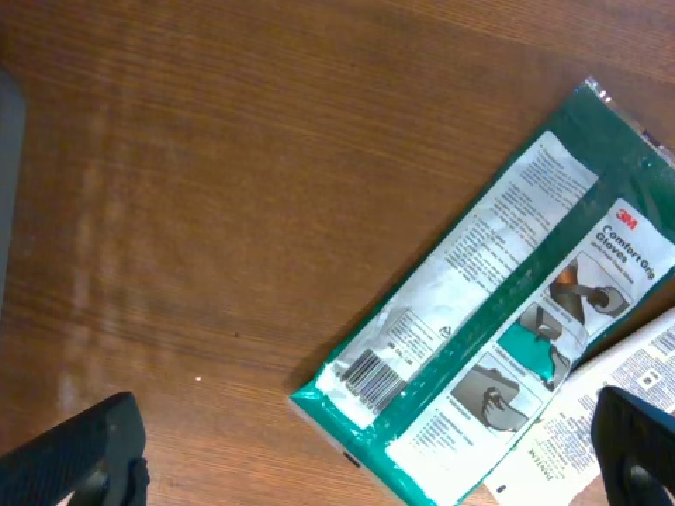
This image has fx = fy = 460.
The approach depth from the fingertips to the thin green packet at (x=592, y=215) is about 22.8 cm.
The forward offset of the package at (x=671, y=359) from the gripper's fingertips along the gripper's pointing direction is 17.3 cm.
To grasp the thin green packet at (x=592, y=215), the jaws have to slide right.
With respect to the gripper tips, the lateral displacement of the package at (x=671, y=359) is 20.3 cm right.
